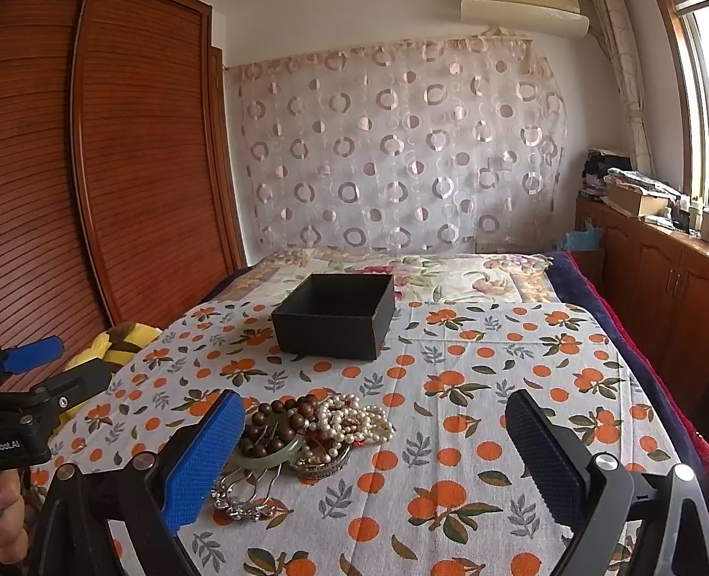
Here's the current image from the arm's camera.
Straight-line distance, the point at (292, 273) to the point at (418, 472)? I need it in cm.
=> 122.5 cm
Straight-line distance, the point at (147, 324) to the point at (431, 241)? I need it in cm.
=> 181.1 cm
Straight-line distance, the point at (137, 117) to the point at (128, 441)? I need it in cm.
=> 107.4 cm
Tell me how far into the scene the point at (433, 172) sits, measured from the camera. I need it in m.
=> 1.986 m
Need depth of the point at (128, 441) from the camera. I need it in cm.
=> 25.9 cm
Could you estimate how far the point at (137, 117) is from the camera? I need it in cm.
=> 81.5 cm
